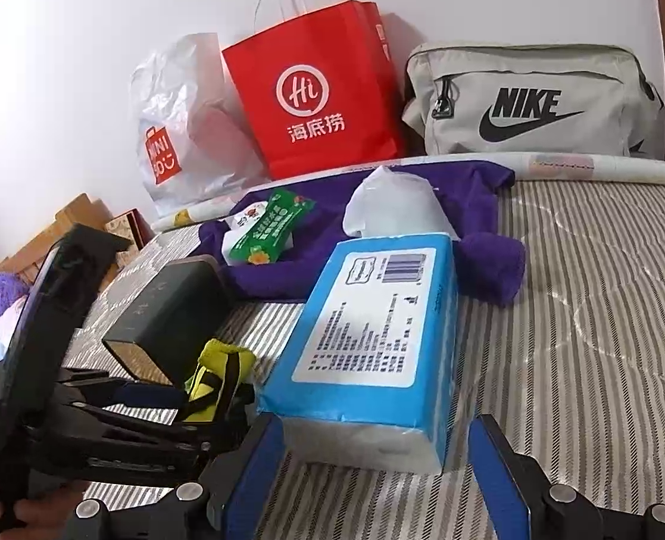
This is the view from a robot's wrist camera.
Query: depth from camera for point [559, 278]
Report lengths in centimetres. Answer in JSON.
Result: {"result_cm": 26.2}
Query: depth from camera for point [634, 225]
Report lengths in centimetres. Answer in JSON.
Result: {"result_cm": 28.5}
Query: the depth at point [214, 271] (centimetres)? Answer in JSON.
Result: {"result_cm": 35.2}
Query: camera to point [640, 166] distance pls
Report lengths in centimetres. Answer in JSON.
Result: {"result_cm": 32.8}
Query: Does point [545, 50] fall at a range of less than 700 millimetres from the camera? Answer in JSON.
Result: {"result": true}
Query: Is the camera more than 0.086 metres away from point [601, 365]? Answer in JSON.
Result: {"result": true}
